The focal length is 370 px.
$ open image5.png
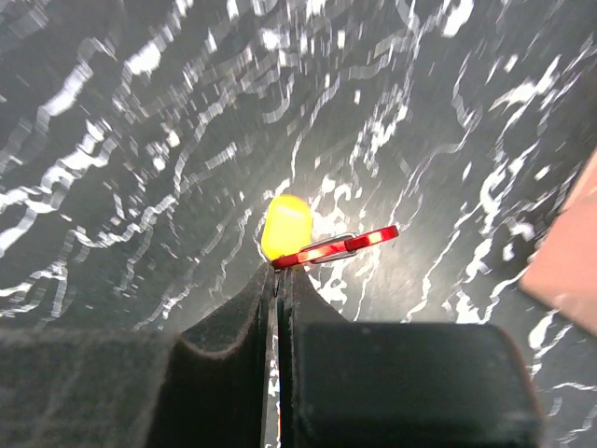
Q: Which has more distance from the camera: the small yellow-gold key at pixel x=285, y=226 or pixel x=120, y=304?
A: pixel x=120, y=304
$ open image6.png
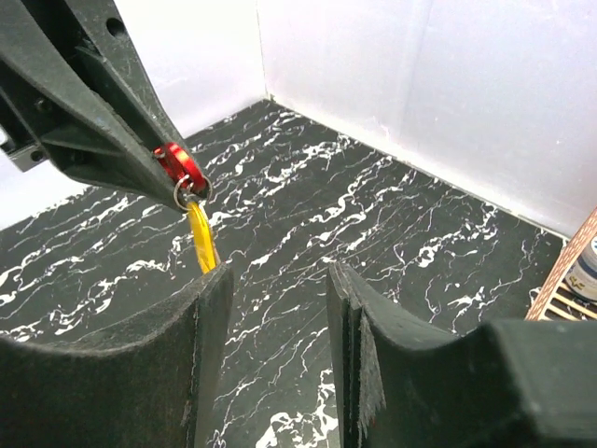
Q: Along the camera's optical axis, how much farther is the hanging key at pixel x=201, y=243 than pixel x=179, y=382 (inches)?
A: 3.9
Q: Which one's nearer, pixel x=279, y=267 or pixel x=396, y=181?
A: pixel x=279, y=267
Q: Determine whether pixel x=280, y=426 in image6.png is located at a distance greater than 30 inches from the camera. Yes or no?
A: no
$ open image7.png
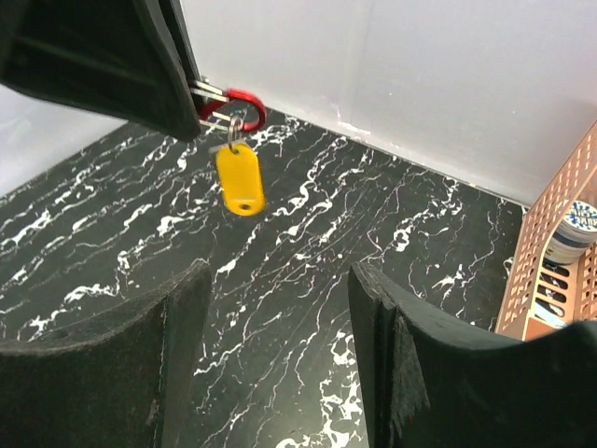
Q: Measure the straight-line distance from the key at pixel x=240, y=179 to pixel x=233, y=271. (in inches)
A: 12.3
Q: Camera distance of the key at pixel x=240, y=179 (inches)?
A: 7.8
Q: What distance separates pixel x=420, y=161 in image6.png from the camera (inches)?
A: 28.2
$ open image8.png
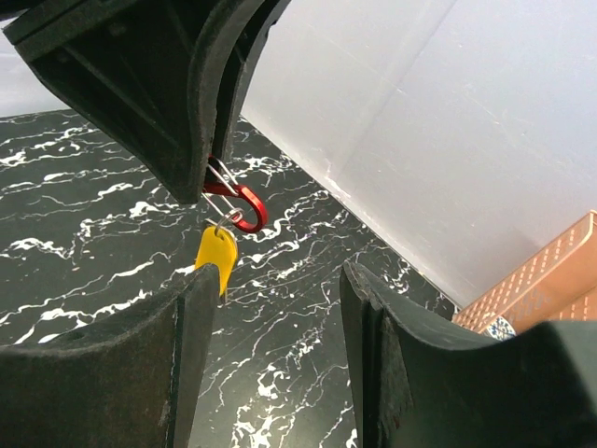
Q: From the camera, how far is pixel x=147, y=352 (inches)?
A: 2.8
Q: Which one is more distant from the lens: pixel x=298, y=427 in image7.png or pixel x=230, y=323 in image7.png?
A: pixel x=230, y=323 in image7.png
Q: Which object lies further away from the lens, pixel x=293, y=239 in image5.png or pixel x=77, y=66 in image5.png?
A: pixel x=77, y=66 in image5.png
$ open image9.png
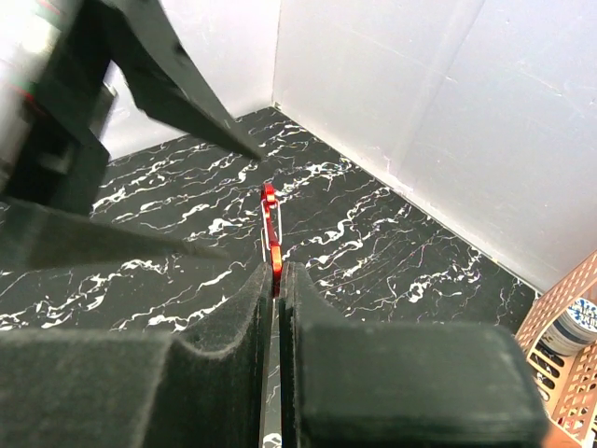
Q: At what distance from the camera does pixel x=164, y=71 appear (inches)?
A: 6.1
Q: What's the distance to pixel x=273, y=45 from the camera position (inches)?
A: 33.8
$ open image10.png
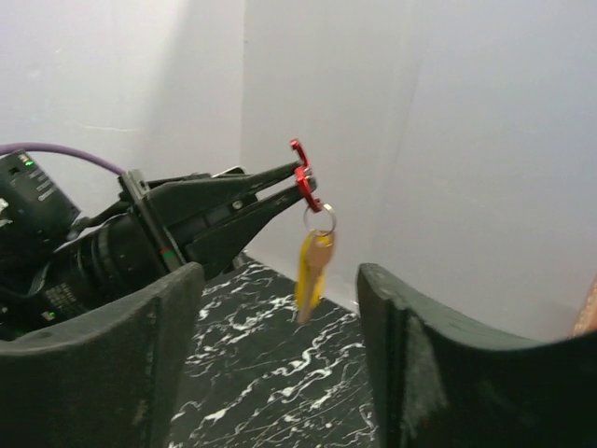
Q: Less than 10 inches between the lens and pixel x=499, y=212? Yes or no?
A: no
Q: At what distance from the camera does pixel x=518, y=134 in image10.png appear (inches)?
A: 21.5
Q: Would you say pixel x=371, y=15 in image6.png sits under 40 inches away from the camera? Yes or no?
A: yes
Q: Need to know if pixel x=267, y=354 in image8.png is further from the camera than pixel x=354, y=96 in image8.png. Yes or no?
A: no
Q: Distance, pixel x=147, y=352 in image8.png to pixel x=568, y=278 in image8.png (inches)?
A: 23.9
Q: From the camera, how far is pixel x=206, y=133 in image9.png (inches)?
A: 8.1
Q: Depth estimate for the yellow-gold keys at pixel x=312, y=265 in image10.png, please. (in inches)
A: 7.5
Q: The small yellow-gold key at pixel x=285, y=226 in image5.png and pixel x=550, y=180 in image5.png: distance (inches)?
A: 9.1
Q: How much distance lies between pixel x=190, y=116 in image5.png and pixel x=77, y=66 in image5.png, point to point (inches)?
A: 3.9
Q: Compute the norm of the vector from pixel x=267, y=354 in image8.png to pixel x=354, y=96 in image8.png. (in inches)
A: 19.1
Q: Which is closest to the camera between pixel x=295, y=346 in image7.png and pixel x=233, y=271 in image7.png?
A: pixel x=295, y=346 in image7.png
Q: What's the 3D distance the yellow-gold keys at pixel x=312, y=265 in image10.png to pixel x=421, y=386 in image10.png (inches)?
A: 4.5
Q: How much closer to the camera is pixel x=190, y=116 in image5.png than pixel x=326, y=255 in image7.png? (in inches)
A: 9.2
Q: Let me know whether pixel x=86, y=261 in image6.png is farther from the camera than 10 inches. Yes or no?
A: yes
